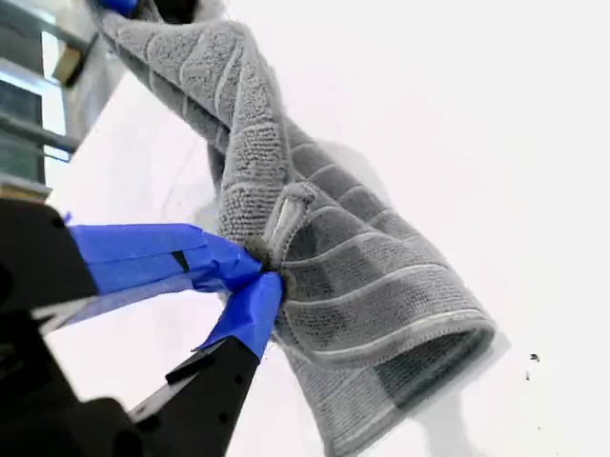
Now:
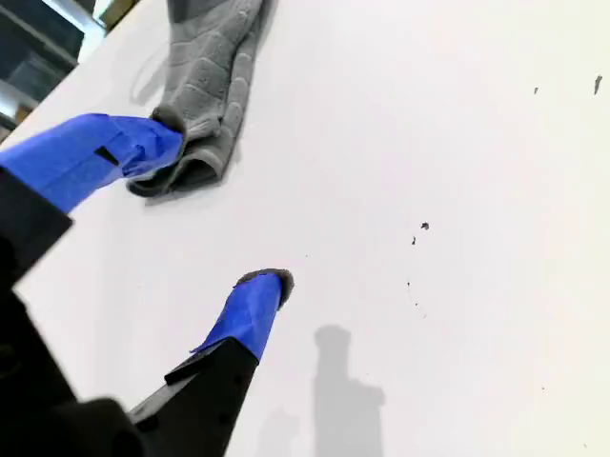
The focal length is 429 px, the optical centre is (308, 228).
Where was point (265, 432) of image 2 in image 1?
out of view
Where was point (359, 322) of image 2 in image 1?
out of view
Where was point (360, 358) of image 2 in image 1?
out of view
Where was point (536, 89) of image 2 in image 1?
out of view
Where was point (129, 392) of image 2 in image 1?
out of view
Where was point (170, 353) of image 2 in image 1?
out of view
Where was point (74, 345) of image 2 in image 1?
out of view
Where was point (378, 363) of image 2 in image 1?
out of view
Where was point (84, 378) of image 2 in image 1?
out of view
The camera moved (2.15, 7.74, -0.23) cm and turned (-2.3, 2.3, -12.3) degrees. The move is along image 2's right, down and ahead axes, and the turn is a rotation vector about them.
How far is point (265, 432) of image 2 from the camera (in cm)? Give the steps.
Match in image 1: out of view, so can't triangulate
Estimated depth ≈ 18.7 cm
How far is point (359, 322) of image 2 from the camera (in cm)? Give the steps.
Match in image 1: out of view, so can't triangulate
Estimated depth ≈ 18.1 cm
